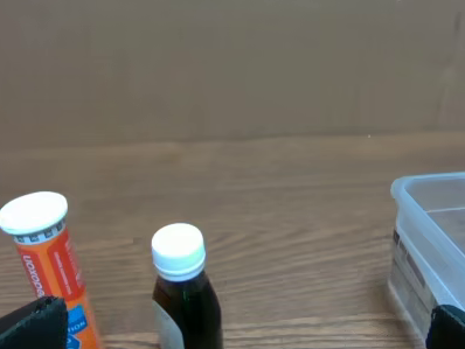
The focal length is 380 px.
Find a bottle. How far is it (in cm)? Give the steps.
Position in the image: (187, 313)
Endpoints: (155, 311), (217, 301)
Span in the image = √((217 - 155)² + (311 - 301)²) = 63 px
True span ≈ 4.0 cm
Distance from the camera = focal length × true span / span in the image = 380 × 4.0 / 63 = 24.1 cm
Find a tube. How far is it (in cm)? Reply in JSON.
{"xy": [47, 284], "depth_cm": 20.6}
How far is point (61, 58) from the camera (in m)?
0.537
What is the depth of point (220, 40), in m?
0.545
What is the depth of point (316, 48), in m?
0.564
